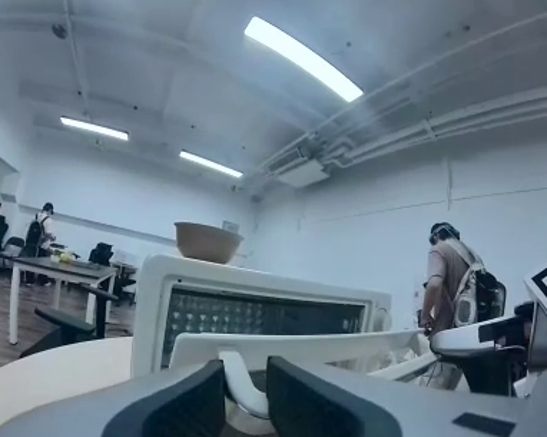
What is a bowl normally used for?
A bowl is normally used for holding food or other small items.
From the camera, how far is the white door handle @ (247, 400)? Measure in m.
0.08
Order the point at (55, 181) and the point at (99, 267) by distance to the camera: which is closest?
point at (99, 267)
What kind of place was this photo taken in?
It was taken in a large indoor room with white walls, tables and long ceiling lights.
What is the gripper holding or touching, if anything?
The gripper's dark fingers are around part of the white handle on the appliance's door.
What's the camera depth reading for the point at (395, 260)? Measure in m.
2.51
